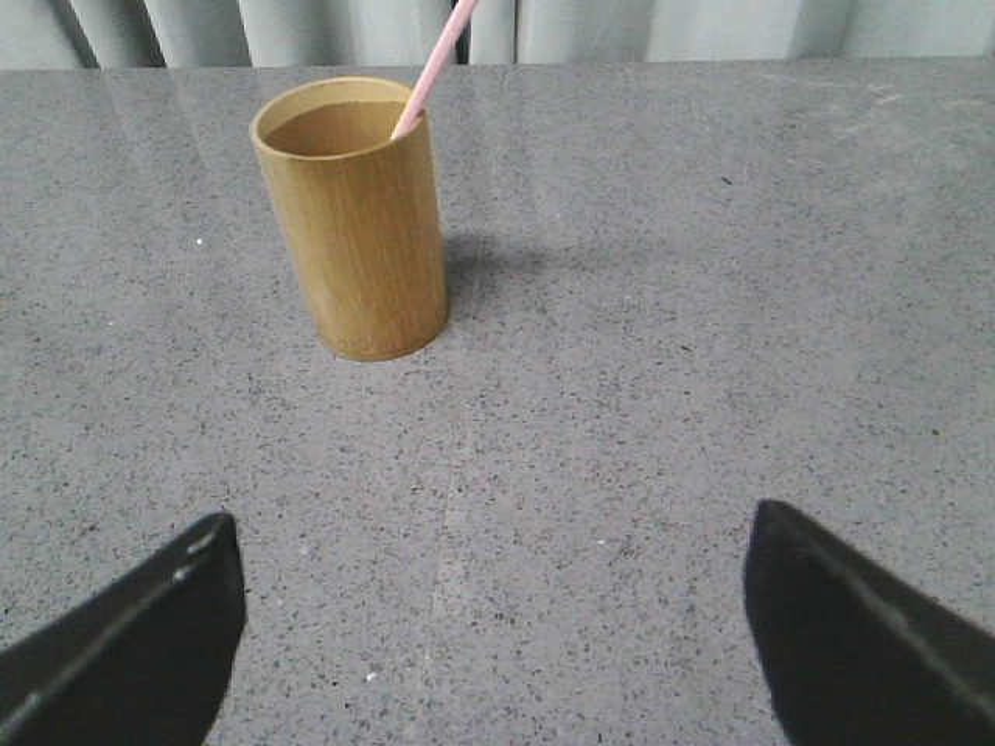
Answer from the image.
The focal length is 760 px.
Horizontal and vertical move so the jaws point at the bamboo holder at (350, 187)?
Roughly 2.7in to the left and 0.8in up.
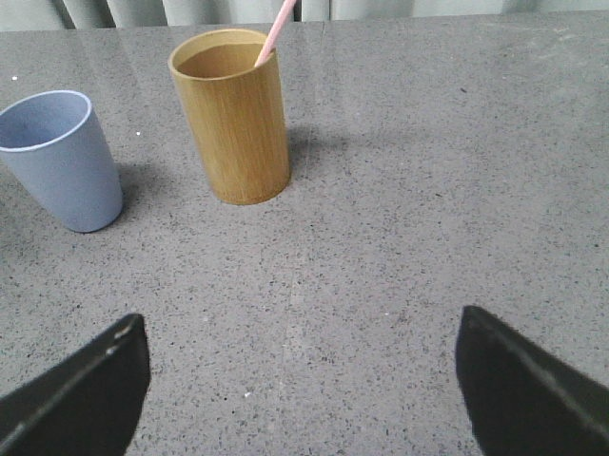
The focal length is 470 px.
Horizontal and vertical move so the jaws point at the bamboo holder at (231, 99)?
Roughly 2.2in to the left and 1.2in up.
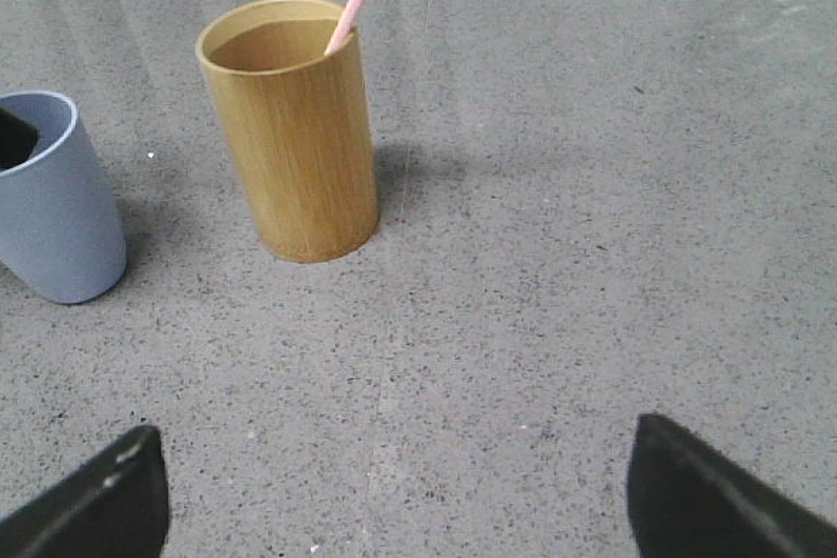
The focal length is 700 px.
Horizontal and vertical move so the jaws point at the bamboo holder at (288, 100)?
Roughly 2.2in to the left and 1.3in up.
